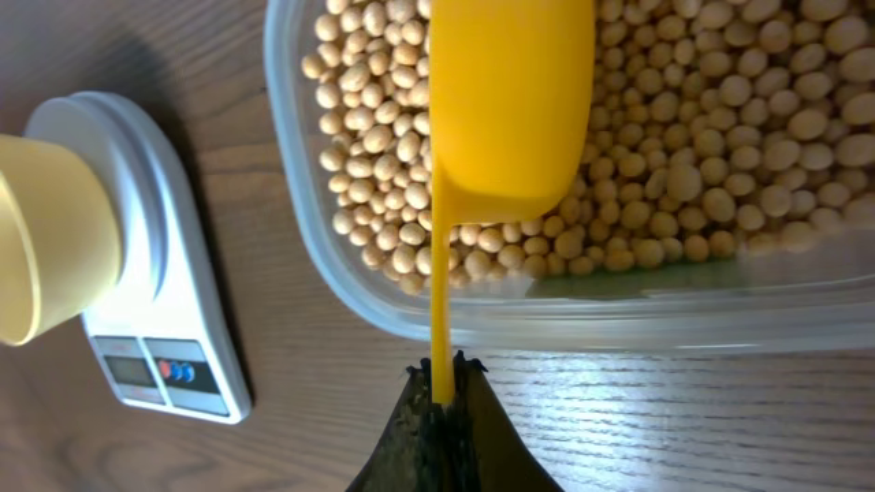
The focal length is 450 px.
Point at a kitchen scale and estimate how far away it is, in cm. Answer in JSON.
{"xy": [156, 330], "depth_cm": 28.5}
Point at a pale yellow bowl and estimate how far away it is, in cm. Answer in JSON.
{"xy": [59, 226], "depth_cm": 21.8}
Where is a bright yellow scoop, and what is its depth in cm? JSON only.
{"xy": [512, 45], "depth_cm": 8.2}
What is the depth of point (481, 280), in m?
0.119
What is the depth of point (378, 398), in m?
0.233
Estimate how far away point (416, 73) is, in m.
0.122
